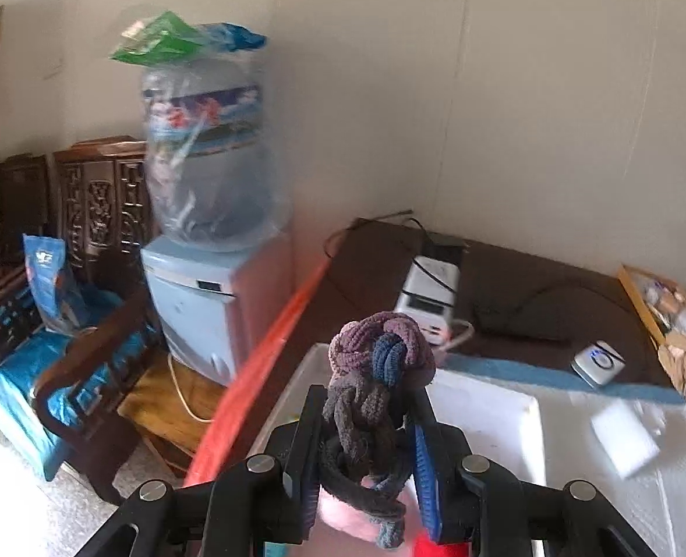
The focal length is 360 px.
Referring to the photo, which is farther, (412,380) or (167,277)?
(167,277)

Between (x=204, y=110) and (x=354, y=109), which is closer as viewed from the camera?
(x=204, y=110)

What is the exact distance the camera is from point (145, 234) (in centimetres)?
87.2

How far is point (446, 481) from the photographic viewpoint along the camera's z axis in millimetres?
68

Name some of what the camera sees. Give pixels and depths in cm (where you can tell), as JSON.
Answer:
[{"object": "white foam block", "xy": [626, 439], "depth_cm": 27.1}, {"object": "dark wood counter", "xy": [533, 287], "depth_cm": 58.2}, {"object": "purple-grey knotted rope toy", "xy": [378, 398]}, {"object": "water dispenser", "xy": [212, 305]}, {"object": "white tray", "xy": [492, 415], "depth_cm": 34.5}]

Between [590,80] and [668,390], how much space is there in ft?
1.907

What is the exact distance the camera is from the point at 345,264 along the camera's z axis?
0.597 metres

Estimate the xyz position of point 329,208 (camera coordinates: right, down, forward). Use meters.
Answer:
(-0.032, -0.160, 0.805)

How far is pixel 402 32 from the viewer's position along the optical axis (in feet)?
1.873

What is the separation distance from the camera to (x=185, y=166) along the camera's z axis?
1.828ft

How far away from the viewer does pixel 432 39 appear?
0.564m

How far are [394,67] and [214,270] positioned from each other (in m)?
0.522

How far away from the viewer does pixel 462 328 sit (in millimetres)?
444

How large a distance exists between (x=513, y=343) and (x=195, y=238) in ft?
1.876

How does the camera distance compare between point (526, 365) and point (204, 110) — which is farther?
point (204, 110)

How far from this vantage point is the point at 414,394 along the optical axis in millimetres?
98

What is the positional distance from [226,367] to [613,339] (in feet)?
2.532

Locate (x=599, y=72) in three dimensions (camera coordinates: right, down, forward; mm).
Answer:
(485, -422, 481)
